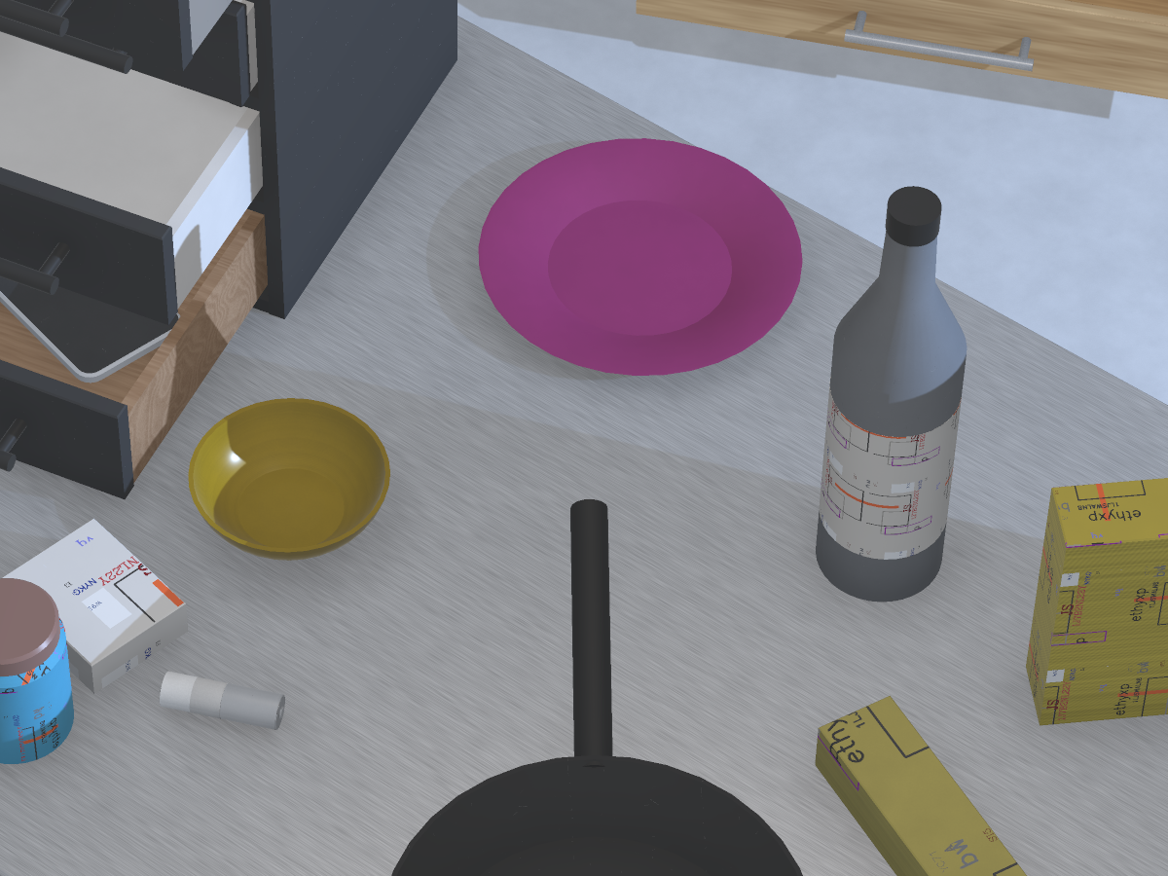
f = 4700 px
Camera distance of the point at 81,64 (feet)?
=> 9.6 feet
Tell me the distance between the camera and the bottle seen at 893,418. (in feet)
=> 8.7 feet
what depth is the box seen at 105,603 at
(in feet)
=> 9.0 feet
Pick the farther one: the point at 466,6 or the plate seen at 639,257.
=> The point at 466,6
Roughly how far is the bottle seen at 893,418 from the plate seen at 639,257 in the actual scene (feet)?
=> 1.1 feet
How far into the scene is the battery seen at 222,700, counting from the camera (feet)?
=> 8.9 feet
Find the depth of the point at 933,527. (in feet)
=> 9.0 feet
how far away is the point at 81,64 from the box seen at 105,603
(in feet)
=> 1.2 feet
